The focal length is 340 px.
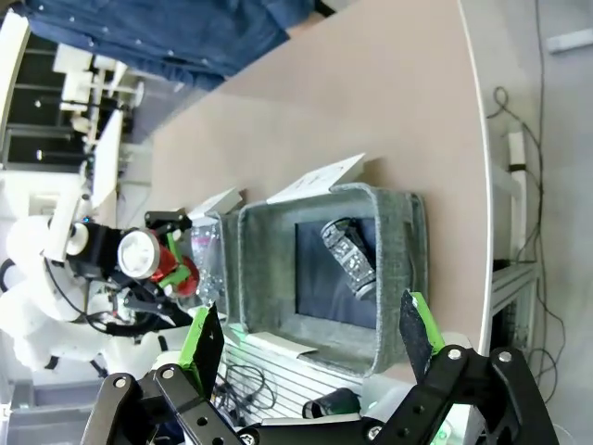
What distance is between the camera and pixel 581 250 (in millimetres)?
843

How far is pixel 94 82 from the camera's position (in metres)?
3.339

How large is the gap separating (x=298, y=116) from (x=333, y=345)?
1.310ft

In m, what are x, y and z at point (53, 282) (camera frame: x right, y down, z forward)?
(-0.313, 0.068, 0.351)

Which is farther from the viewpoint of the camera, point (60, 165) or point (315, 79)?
point (60, 165)

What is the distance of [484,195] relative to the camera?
13.84 inches

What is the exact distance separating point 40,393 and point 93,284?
5490 mm

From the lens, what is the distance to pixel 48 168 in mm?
4845

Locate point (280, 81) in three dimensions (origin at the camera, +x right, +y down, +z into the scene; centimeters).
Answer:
(-3.4, -29.9, 63.9)

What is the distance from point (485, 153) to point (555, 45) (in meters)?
1.014

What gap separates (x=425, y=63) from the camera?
0.400m

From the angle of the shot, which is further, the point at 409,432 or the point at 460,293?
the point at 460,293

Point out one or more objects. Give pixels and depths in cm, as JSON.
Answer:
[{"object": "red can", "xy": [149, 255], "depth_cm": 34.3}, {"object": "dark can", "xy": [351, 259], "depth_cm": 45.0}]

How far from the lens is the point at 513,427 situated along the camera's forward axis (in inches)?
2.69

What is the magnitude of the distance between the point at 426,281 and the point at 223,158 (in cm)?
58.6

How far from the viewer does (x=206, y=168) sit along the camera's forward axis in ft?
2.888

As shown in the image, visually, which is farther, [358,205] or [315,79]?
[315,79]

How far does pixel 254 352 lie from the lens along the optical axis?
3.112 ft
